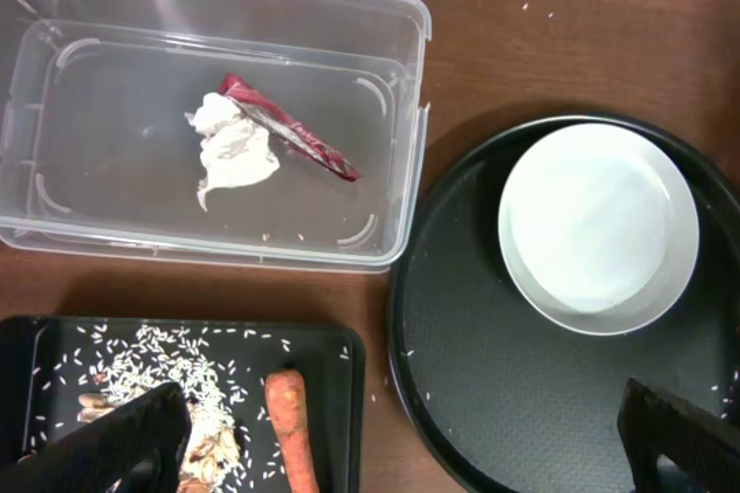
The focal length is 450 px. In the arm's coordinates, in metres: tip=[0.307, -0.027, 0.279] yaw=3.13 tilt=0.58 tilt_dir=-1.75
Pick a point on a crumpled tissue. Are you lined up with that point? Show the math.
Crumpled tissue: at (233, 148)
Where the gripper would land: (368, 325)
Offset right in the image: about -0.109 m
Offset up in the image: about 0.137 m
Image right, in the arm's axes = (cos(yaw), sin(yaw)) = (cos(3.13), sin(3.13)) = (-1.000, 0.012)
Image up, in the arm's axes = (-sin(yaw), cos(yaw)) = (-0.012, -1.000)
Move = offset right * image right + offset up * image up = -0.109 * (-1.000, 0.012) + 0.137 * (-0.012, -1.000) = (0.107, -0.138) m
New position = tip + move = (0.307, -0.027) + (0.107, -0.138) = (0.414, -0.165) m
Length of the move = sqrt(0.107^2 + (-0.138)^2) = 0.175 m
Lined up (within 0.02 m)? 0.175 >= 0.02, so no
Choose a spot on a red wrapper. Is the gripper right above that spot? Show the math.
Red wrapper: at (291, 130)
Where the gripper would land: (368, 325)
Offset right in the image: about -0.064 m
Offset up in the image: about 0.151 m
Image right, in the arm's axes = (cos(yaw), sin(yaw)) = (cos(3.13), sin(3.13)) = (-1.000, 0.012)
Image up, in the arm's axes = (-sin(yaw), cos(yaw)) = (-0.012, -1.000)
Move = offset right * image right + offset up * image up = -0.064 * (-1.000, 0.012) + 0.151 * (-0.012, -1.000) = (0.062, -0.152) m
New position = tip + move = (0.307, -0.027) + (0.062, -0.152) = (0.369, -0.179) m
Length of the move = sqrt(0.062^2 + (-0.152)^2) = 0.164 m
Lined up (within 0.02 m)? 0.164 >= 0.02, so no
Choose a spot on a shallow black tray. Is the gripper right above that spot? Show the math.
Shallow black tray: at (25, 341)
Where the gripper would land: (368, 325)
Offset right in the image: about -0.261 m
Offset up in the image: about -0.014 m
Image right, in the arm's axes = (cos(yaw), sin(yaw)) = (cos(3.13), sin(3.13)) = (-1.000, 0.012)
Image up, in the arm's axes = (-sin(yaw), cos(yaw)) = (-0.012, -1.000)
Move = offset right * image right + offset up * image up = -0.261 * (-1.000, 0.012) + (-0.014) * (-0.012, -1.000) = (0.261, 0.011) m
New position = tip + move = (0.307, -0.027) + (0.261, 0.011) = (0.568, -0.016) m
Length of the move = sqrt(0.261^2 + 0.011^2) = 0.261 m
Lined up (within 0.02 m)? 0.261 >= 0.02, so no
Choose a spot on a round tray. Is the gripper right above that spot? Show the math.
Round tray: at (518, 397)
Where the gripper would land: (368, 325)
Offset right in the image: about 0.132 m
Offset up in the image: about -0.061 m
Image right, in the arm's axes = (cos(yaw), sin(yaw)) = (cos(3.13), sin(3.13)) = (-1.000, 0.012)
Image up, in the arm's axes = (-sin(yaw), cos(yaw)) = (-0.012, -1.000)
Move = offset right * image right + offset up * image up = 0.132 * (-1.000, 0.012) + (-0.061) * (-0.012, -1.000) = (-0.131, 0.063) m
New position = tip + move = (0.307, -0.027) + (-0.131, 0.063) = (0.176, 0.036) m
Length of the move = sqrt((-0.131)^2 + 0.063^2) = 0.145 m
Lined up (within 0.02 m)? 0.145 >= 0.02, so no
